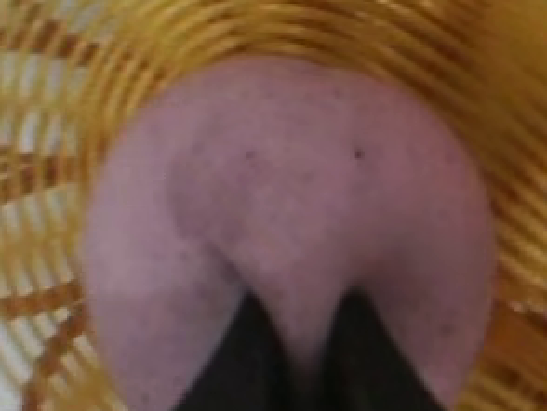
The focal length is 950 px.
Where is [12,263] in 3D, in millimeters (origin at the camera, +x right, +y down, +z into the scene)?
(-48, 10, 182)

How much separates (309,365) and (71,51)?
0.083 metres

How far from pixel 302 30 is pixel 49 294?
0.069 m

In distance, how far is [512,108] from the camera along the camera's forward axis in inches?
5.94

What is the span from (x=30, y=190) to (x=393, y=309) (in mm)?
82

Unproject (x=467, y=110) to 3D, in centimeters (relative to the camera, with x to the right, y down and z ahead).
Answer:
(3.1, -1.5, 15.3)

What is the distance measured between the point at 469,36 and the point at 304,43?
1.07 inches

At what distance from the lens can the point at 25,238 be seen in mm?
179

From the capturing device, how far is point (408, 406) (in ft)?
0.310

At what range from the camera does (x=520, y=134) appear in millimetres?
151

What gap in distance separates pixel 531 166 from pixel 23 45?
90 mm

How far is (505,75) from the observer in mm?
150

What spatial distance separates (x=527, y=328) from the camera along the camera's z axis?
15.6 cm

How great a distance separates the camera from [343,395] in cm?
10.1

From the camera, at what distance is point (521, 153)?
15.2cm

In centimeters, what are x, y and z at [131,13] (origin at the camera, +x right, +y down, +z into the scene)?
(-2.5, -3.3, 16.4)

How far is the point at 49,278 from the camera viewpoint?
0.589ft
